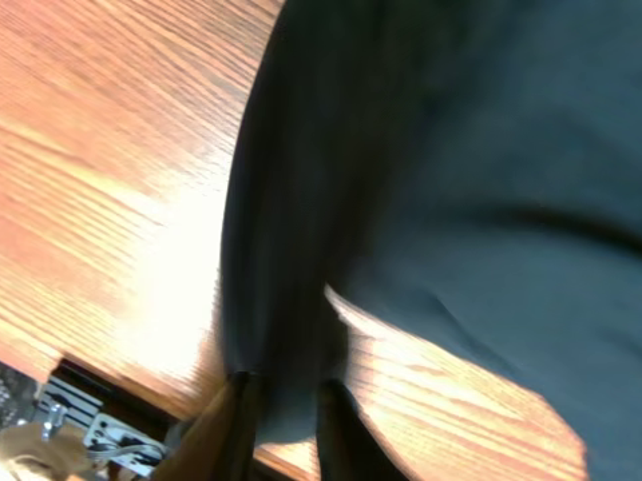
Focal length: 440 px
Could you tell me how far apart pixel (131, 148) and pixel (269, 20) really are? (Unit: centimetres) Approximately 10.9 cm
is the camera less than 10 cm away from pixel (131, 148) No
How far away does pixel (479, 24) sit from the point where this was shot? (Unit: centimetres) Approximately 18.2 cm
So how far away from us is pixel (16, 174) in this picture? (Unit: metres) Approximately 0.267 m
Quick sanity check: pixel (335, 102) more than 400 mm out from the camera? No
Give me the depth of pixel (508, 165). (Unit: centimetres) Approximately 21.5 cm
